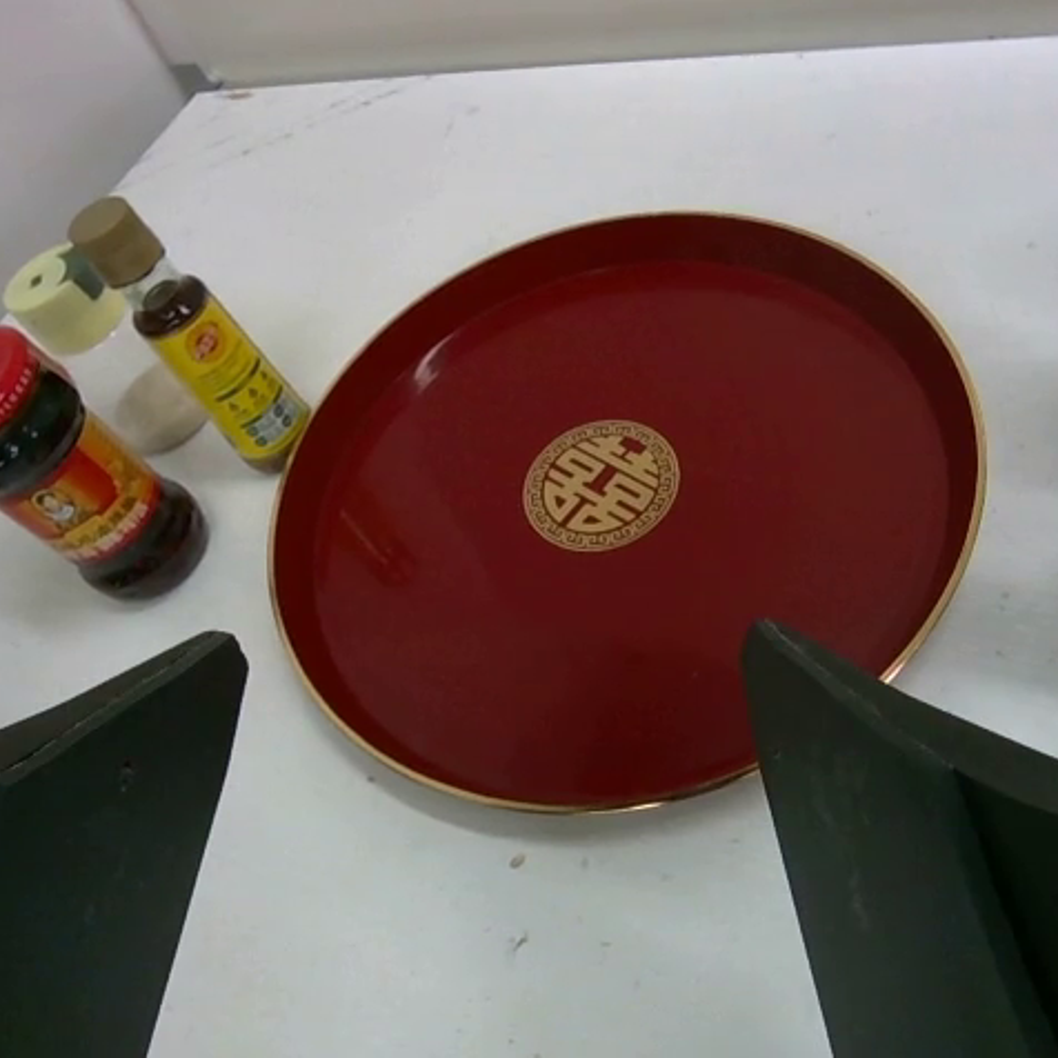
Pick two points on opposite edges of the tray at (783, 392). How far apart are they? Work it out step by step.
True span ≈ 29.3 cm
Edge pixels: (324, 705), (926, 310)
Apparent span = √((926 - 324)² + (705 - 310)²) = 720 px
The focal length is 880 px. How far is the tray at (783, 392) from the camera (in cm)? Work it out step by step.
Distance from the camera = focal length · true span / apparent span = 880 · 29.3 / 720 = 35.8 cm
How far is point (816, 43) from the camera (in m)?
0.526
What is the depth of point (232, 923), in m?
0.334
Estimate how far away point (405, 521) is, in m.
0.412
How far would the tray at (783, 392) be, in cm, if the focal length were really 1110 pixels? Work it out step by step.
Distance from the camera = focal length · true span / apparent span = 1110 · 29.3 / 720 = 45.2 cm
